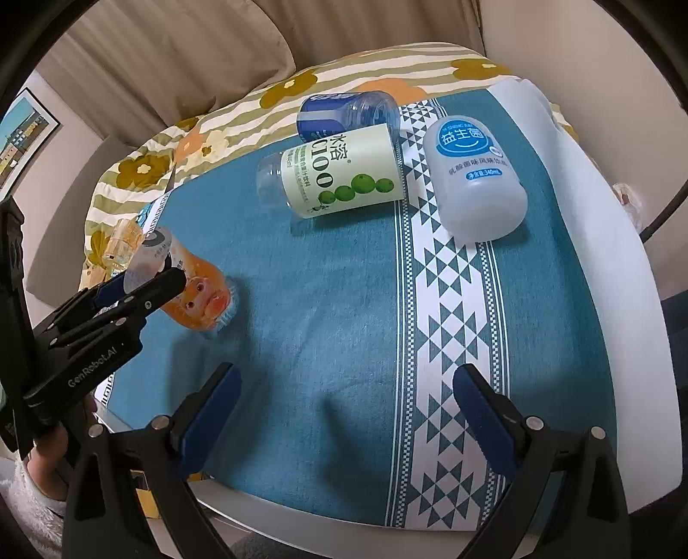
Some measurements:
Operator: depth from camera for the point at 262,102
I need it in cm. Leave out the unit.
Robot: 81.3
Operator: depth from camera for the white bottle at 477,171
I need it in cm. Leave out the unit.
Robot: 12.2
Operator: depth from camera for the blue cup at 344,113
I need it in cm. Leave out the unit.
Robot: 19.2
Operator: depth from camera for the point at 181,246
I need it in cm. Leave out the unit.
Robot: 16.9
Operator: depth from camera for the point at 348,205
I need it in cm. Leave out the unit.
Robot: 19.0
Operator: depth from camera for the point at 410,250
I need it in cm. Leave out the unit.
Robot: 18.3
